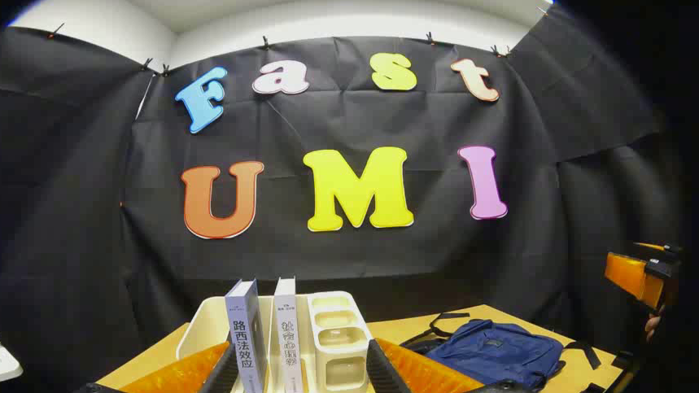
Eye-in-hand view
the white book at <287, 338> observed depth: 317 mm.
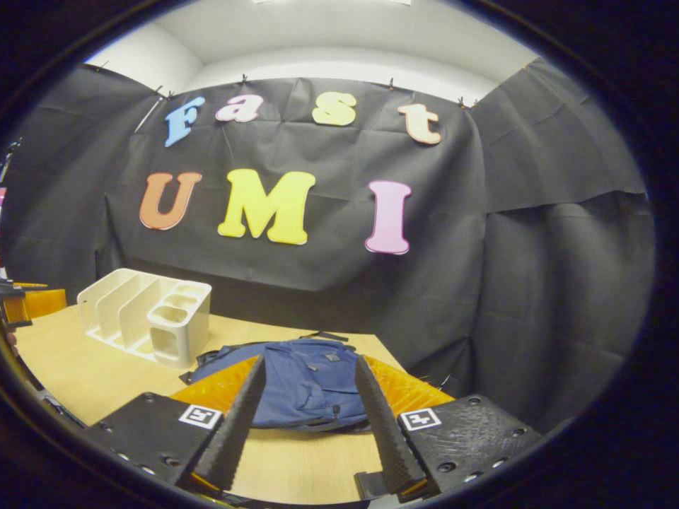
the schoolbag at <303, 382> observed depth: 345 mm.
